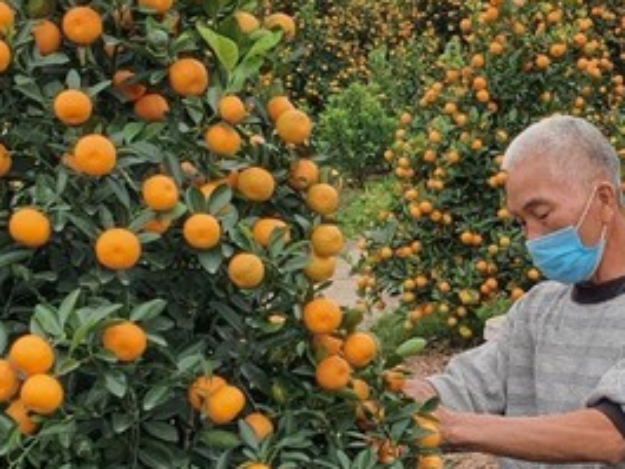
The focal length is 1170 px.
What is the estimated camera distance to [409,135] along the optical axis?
23.1 feet

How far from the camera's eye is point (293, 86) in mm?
14456

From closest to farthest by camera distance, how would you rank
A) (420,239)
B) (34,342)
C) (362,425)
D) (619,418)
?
1. (34,342)
2. (362,425)
3. (619,418)
4. (420,239)

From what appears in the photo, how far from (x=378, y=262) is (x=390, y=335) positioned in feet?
14.9

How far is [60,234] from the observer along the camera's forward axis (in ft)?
6.24

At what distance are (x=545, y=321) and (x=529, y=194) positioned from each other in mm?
405

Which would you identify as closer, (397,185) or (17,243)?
(17,243)

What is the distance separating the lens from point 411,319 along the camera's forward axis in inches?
249

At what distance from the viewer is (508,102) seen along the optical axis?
651 centimetres

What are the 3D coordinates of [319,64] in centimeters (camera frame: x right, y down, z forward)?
(12, -212, 1502)

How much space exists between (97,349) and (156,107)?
0.41 m

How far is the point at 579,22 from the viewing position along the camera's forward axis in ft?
23.0

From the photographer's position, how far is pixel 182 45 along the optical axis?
1.90 m

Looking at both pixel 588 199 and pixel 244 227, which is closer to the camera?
pixel 244 227

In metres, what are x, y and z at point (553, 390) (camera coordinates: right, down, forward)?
(0.63, 0.41, 2.99)

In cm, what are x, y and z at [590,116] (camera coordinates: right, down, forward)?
(164, -70, 677)

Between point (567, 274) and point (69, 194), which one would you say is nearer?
point (69, 194)

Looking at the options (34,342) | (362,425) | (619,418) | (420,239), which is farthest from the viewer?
(420,239)

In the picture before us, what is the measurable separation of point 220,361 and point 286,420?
0.15 metres

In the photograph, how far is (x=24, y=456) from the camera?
1.73 meters

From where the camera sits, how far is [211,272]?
1868 mm

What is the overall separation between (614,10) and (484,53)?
1.73 meters

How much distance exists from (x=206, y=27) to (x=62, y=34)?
0.71 feet
